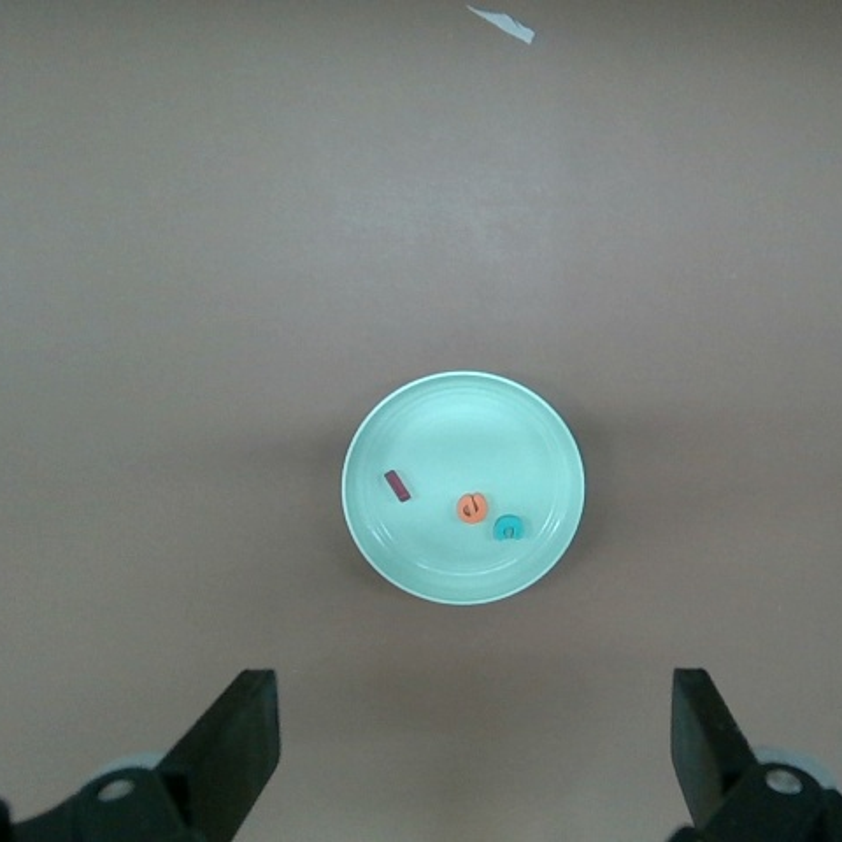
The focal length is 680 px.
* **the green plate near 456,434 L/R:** left
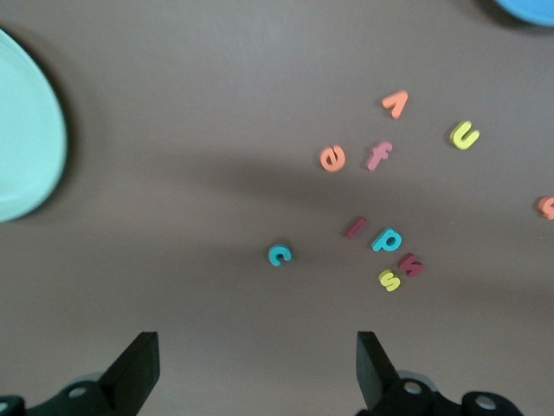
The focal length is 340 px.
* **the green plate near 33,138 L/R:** left
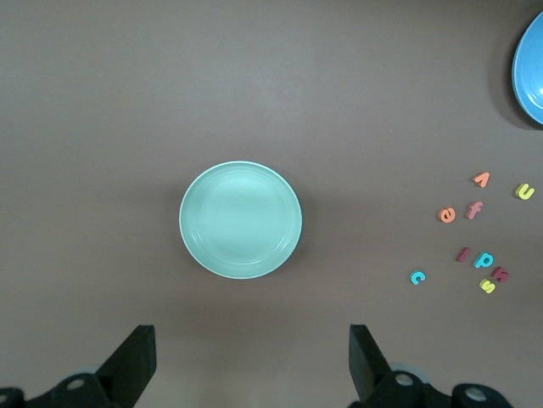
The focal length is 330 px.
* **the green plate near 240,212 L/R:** left
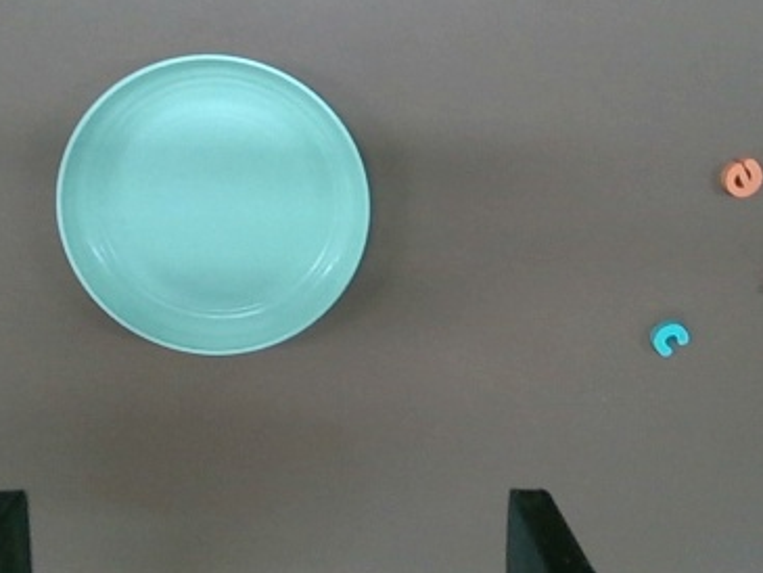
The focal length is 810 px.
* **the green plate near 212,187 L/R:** left
